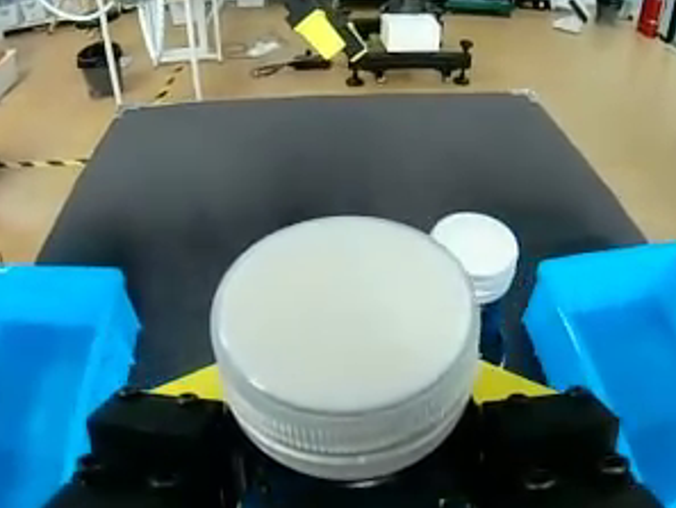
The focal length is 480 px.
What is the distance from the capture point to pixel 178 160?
596 mm

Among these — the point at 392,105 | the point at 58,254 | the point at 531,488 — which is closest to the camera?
the point at 531,488

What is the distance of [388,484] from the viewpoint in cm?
8.6

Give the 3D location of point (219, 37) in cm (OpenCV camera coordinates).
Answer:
(-84.2, -146.2, 301.5)

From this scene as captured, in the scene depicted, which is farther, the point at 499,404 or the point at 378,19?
the point at 378,19

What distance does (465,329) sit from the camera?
0.074 metres

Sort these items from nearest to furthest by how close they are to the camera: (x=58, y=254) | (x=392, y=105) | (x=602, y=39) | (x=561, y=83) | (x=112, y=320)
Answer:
(x=112, y=320) < (x=58, y=254) < (x=392, y=105) < (x=561, y=83) < (x=602, y=39)

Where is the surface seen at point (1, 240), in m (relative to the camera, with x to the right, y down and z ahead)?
(-1.319, -0.001, 1.553)

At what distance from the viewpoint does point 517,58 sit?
2.753 m

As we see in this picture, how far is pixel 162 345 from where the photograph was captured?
393 mm

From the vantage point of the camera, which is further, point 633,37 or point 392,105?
point 633,37

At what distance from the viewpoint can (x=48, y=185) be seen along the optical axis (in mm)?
1803

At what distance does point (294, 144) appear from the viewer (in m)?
0.621

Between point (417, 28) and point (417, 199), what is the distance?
2.143 metres

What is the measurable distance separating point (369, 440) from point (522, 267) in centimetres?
42.4

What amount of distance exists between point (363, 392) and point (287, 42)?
320.6cm

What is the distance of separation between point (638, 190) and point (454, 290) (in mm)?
2116

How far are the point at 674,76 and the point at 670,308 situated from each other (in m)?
3.309

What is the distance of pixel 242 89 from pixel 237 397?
258.0 centimetres

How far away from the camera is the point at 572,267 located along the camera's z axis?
36.0 centimetres

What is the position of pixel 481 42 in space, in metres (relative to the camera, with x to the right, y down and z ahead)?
(0.964, -1.418, 2.927)

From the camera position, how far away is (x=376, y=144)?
2.038 ft

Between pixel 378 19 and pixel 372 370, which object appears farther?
pixel 378 19
